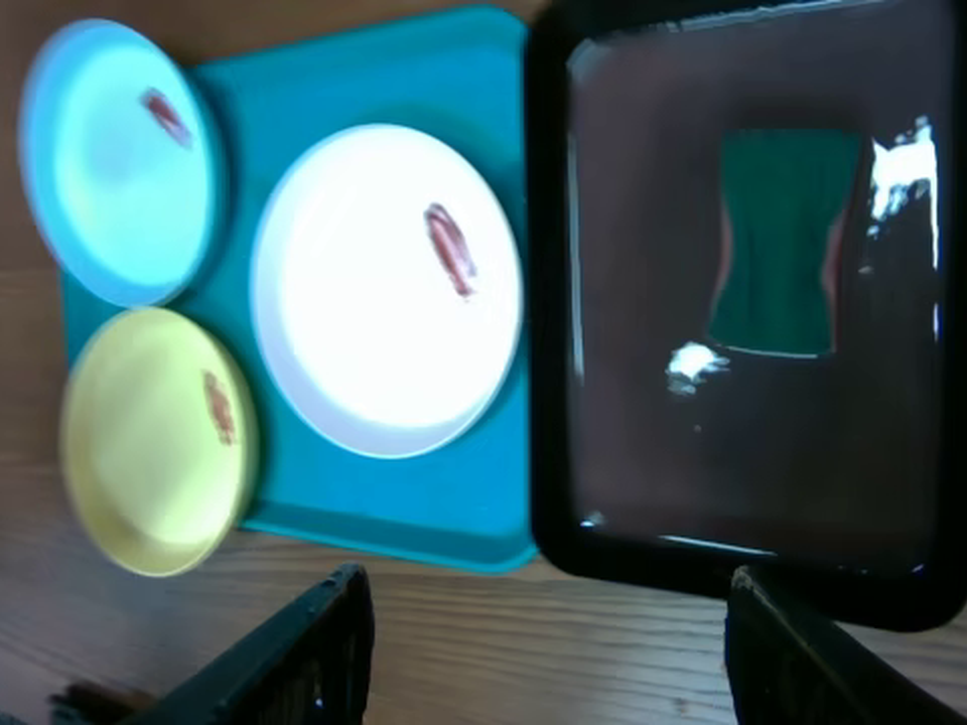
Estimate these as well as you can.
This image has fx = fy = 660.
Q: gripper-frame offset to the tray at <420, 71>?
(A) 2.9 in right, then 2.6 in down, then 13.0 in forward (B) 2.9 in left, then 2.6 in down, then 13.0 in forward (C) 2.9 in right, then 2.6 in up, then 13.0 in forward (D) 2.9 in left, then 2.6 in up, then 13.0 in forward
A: D
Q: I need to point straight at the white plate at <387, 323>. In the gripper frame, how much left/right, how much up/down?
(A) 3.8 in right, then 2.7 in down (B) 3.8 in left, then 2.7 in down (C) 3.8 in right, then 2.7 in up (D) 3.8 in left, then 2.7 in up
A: B
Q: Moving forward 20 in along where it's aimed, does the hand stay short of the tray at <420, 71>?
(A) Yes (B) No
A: B
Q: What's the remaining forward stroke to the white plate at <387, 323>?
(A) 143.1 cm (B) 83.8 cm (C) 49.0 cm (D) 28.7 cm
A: D
